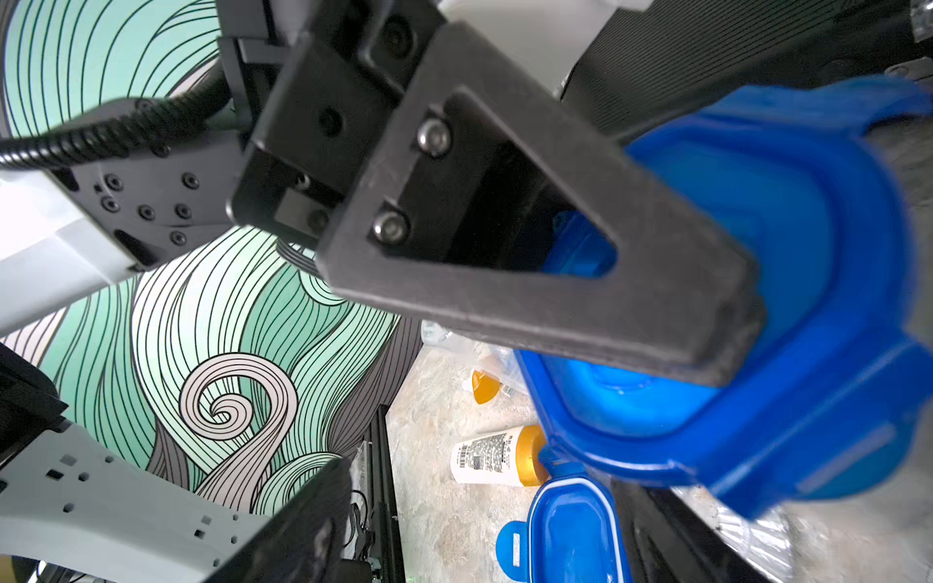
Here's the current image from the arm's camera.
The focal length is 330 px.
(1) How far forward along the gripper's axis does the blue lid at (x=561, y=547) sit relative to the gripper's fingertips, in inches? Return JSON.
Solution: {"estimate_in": 2.4}
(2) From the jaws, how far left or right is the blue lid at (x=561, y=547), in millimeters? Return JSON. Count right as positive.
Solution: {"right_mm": 56}
